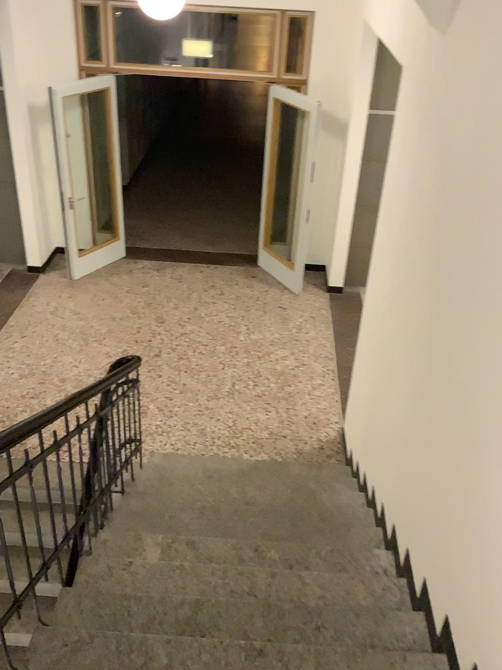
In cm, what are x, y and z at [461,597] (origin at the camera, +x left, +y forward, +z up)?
(-74, 240, -92)

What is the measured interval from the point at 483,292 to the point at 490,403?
15.9 inches

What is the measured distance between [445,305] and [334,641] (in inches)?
55.5

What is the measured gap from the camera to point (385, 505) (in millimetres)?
3728

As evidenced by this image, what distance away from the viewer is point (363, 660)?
8.06 feet

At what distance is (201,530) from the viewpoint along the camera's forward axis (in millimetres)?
3707

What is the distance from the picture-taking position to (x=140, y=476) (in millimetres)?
4565

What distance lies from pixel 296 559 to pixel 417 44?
9.00ft

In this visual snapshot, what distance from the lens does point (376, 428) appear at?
4.17 meters

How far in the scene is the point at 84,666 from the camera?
2355 mm

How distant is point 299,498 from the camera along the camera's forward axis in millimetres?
4306

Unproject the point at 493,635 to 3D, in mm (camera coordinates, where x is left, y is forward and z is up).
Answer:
(-740, 2081, -916)

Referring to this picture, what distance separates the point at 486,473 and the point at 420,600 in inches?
39.4

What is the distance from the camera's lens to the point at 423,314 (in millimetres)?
3205

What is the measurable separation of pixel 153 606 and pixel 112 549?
2.17 feet

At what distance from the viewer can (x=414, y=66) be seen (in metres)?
3.68

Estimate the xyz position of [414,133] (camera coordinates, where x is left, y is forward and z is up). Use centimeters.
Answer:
(-88, 367, 109)
